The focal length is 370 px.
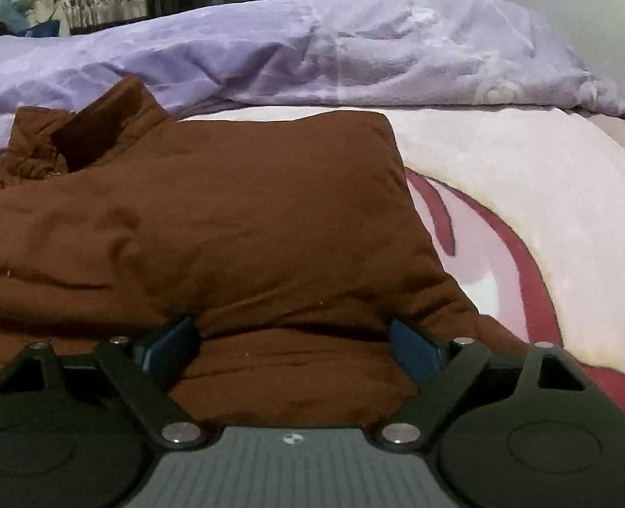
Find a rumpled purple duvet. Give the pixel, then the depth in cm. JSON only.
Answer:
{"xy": [340, 51], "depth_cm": 35.5}

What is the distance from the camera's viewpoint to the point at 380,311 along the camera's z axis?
0.130 metres

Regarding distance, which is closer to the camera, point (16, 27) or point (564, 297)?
point (564, 297)

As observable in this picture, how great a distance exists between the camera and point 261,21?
463mm

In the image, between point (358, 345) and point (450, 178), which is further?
point (450, 178)

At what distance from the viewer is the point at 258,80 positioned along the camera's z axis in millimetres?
362

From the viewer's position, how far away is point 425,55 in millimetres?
366

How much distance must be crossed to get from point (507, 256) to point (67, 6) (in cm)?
235.0

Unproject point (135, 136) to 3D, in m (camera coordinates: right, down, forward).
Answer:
(-0.147, -0.098, 0.276)

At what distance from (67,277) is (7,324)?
1.43 inches

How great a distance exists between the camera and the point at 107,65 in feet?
1.194

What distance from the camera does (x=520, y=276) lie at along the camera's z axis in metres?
0.183

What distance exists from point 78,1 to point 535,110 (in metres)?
2.244

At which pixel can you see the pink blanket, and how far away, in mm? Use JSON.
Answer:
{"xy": [541, 201], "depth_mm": 235}

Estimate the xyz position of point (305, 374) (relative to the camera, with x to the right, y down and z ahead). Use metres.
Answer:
(-0.002, 0.038, 0.114)

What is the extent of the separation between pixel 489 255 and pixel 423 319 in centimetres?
9.3

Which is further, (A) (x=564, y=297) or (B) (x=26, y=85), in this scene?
(B) (x=26, y=85)

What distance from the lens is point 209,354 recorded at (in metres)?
0.122

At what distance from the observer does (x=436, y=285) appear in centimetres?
13.2

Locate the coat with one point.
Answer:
(215, 211)
